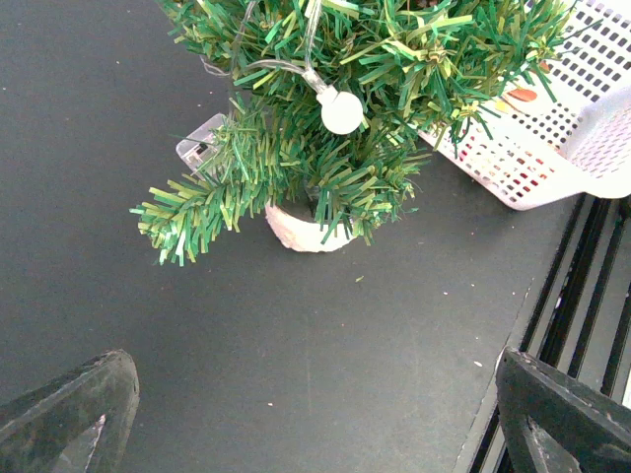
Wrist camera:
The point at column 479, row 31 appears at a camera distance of 133mm.
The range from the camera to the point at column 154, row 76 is 401mm.
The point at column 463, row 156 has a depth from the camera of 369mm.
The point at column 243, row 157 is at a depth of 175mm.
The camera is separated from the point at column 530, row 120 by 434mm.
